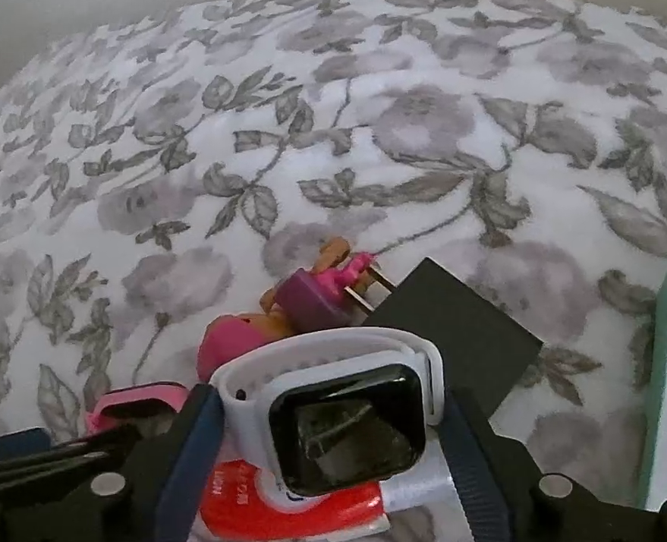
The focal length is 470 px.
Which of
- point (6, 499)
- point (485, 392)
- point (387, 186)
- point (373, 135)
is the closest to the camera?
point (6, 499)

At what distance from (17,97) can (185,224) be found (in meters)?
0.496

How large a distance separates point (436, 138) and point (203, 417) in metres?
0.186

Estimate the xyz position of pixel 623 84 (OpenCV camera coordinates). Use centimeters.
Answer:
(17.4, -11.2, 22.5)

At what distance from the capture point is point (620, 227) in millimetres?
178

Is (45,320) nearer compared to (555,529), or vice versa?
(555,529)

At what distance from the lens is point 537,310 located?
171 millimetres

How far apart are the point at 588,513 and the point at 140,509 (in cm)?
7.6

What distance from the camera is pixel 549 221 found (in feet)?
0.622

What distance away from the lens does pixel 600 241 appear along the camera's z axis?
17.7cm

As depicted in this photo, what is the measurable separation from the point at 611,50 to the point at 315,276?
0.254 m

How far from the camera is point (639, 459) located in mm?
129

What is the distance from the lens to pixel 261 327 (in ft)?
0.534

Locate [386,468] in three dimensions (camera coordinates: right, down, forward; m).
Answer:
(0.013, 0.046, 0.102)

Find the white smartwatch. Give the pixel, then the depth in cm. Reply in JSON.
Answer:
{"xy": [344, 411], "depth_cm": 9.9}

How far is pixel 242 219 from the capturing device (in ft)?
0.787

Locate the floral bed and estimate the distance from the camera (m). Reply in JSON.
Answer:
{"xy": [394, 160], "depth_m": 0.232}

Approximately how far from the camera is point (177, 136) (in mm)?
307

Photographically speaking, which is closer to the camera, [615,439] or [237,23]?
[615,439]
